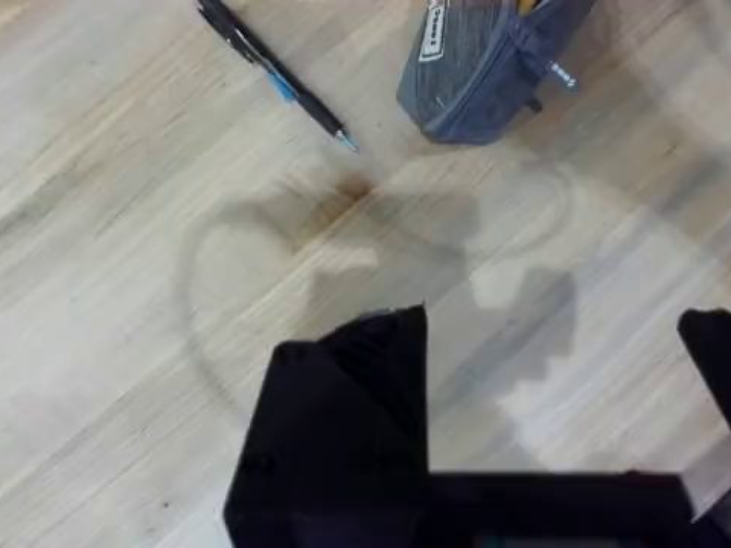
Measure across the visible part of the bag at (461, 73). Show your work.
Real size ≈ 10.9 cm
Edges: (402, 73), (568, 73)
Apparent size = 568 − 402 = 166 px
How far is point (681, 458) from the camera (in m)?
0.434
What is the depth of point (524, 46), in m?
0.314
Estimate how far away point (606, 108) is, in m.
0.413
